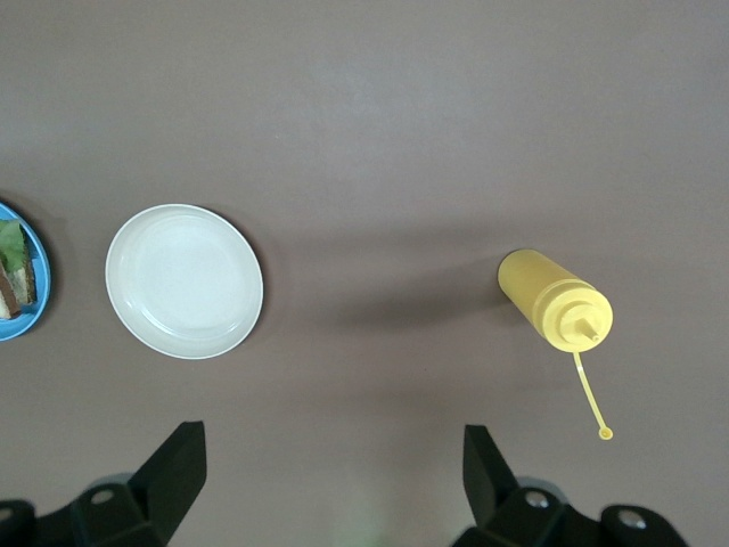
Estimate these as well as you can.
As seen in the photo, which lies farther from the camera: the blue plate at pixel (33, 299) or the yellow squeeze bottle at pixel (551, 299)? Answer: It would be the blue plate.
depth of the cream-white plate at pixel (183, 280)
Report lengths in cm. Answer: Approximately 56.1 cm.
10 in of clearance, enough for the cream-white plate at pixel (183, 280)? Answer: yes
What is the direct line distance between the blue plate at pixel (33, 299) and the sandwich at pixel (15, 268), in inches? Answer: The distance is about 1.7 in.
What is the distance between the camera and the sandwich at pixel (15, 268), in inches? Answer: Maybe 21.6 in.
